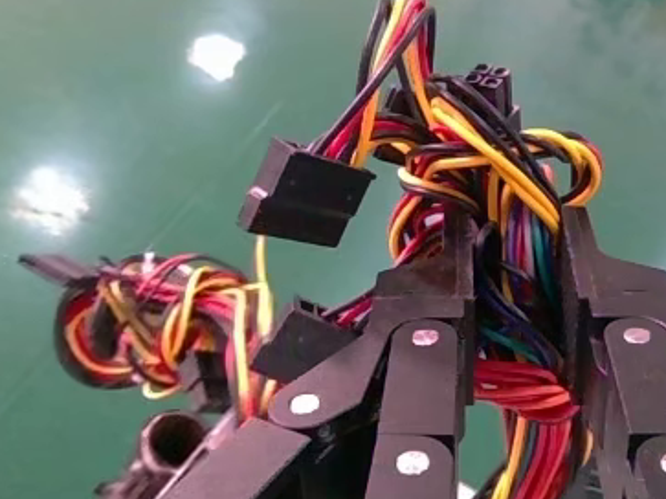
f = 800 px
### Taking 4.9 m as the threshold, is point [503, 15] beyond it from the camera? (yes/no)
No.

### What is the true 3D distance from point [44, 395] to point [551, 11], in meters? Number only.
2.63

### Does point [573, 24] fall at a range of less than 7 m from the camera? (yes/no)
Yes.

### How far does point [65, 197] lie from the point of view of this shot, in meters? Number only.
1.69

### How far off is point [307, 118] from whoever took this picture, in meters? Number only.
2.10

### the depth at point [551, 11], in meters? Number only.
3.26

### what is distance of point [81, 408] to the camera
I need it in meters. Number only.
1.41

### how far away is point [307, 118] from point [573, 24]
I need it in meters. Number only.
1.70

